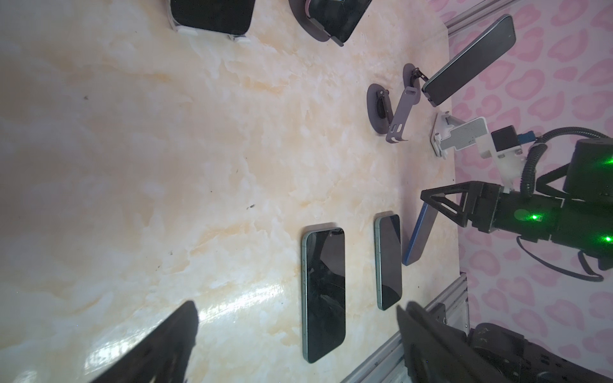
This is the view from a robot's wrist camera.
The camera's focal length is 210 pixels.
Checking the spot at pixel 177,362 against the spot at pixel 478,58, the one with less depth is the spot at pixel 177,362.
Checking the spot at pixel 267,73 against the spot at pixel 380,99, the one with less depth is the spot at pixel 267,73.
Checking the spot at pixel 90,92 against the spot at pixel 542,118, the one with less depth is the spot at pixel 90,92.
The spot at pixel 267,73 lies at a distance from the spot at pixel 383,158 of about 25.0 centimeters.
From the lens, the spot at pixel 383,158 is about 39.0 centimeters away.
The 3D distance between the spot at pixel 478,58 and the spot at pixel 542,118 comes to 35.2 centimeters.
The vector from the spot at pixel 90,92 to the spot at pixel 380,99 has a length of 38.4 centimeters.
